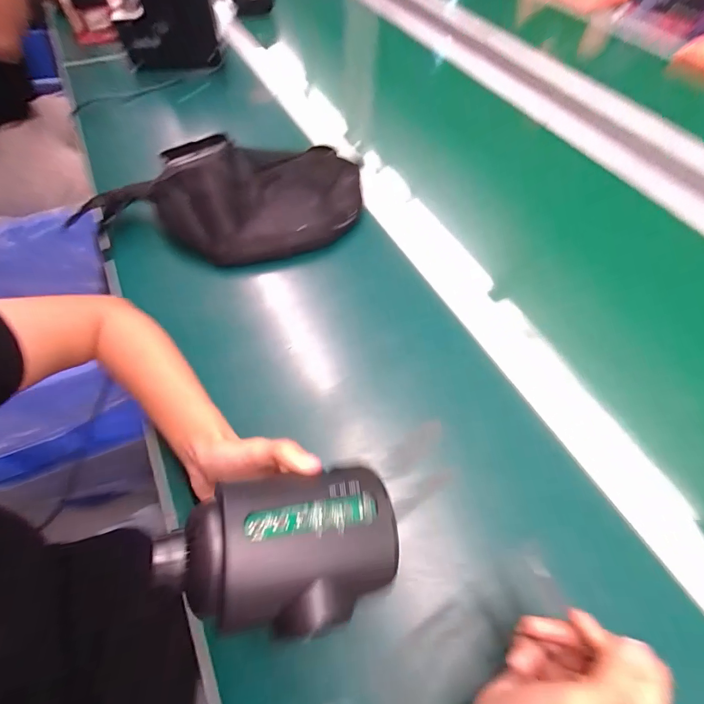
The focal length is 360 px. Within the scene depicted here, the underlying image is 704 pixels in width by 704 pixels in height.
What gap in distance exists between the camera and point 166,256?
0.460 metres

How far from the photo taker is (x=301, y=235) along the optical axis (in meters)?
0.452

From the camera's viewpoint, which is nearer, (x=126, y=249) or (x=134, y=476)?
(x=126, y=249)

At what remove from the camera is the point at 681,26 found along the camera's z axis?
0.903 m

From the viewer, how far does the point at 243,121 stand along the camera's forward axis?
2.224ft

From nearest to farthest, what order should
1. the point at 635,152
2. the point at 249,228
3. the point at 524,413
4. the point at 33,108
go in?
the point at 524,413 → the point at 249,228 → the point at 635,152 → the point at 33,108

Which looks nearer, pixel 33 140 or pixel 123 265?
pixel 123 265

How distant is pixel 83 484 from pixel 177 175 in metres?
0.791

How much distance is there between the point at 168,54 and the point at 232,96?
0.182 meters

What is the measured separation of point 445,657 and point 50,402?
63.6 cm

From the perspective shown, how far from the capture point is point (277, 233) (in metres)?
0.453

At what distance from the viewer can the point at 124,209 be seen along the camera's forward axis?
473 millimetres

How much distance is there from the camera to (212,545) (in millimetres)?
184

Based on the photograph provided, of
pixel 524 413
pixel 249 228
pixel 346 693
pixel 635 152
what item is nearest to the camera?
pixel 346 693

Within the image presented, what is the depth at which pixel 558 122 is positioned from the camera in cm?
75.0

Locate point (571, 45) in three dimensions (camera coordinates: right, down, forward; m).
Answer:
(0.834, -1.165, 1.362)

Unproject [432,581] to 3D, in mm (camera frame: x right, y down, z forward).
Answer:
(63, 180, 281)

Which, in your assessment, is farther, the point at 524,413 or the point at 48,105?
the point at 48,105

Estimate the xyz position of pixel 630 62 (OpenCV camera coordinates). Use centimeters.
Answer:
(82.0, -85.2, 105.5)

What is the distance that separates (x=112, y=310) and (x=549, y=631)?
0.413 m

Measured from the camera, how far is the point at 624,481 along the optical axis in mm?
431

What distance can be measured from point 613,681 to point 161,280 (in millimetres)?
529

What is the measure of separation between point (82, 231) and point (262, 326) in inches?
23.58
